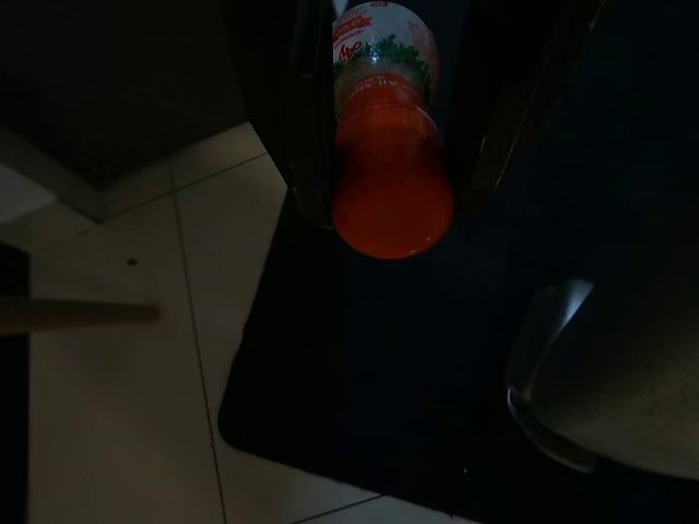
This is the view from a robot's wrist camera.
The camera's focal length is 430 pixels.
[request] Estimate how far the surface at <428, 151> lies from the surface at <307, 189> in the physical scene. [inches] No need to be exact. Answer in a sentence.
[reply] Measured in 3D, the distance from the surface at <307, 189> to the surface at <428, 151> is 1 in.
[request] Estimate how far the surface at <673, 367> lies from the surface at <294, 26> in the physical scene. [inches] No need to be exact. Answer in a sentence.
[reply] Measured in 3D, the distance from the surface at <294, 26> to the surface at <673, 367> is 6 in.
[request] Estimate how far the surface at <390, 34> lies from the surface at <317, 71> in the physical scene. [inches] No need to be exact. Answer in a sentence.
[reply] Measured in 3D, the distance from the surface at <317, 71> to the surface at <390, 34> is 3 in.
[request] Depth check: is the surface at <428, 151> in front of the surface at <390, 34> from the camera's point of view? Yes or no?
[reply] Yes.
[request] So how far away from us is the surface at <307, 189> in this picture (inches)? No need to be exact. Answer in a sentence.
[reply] From where the picture was taken, the surface at <307, 189> is about 3 in away.
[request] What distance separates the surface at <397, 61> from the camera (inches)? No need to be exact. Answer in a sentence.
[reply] From the viewpoint of this photo, the surface at <397, 61> is 5 in away.
